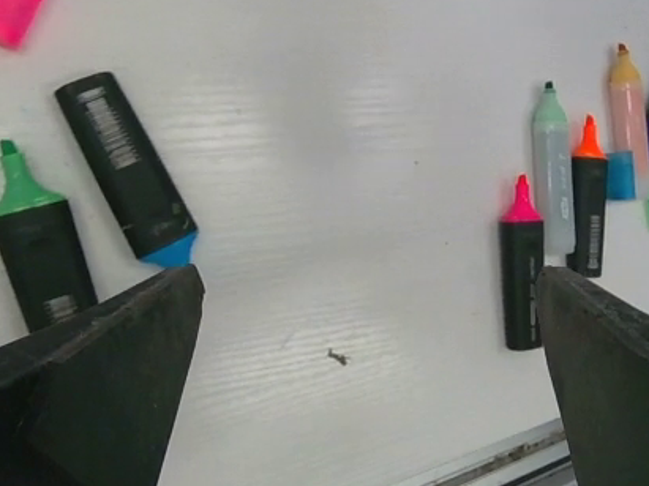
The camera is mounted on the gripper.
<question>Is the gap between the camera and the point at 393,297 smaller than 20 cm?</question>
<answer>no</answer>
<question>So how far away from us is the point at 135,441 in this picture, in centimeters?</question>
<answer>12.1 cm</answer>
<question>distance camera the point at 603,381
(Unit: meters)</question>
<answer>0.103 m</answer>
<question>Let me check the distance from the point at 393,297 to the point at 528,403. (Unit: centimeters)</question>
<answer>11.2 cm</answer>
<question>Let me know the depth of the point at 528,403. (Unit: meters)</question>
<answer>0.353 m</answer>
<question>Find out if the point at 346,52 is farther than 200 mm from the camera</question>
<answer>yes</answer>
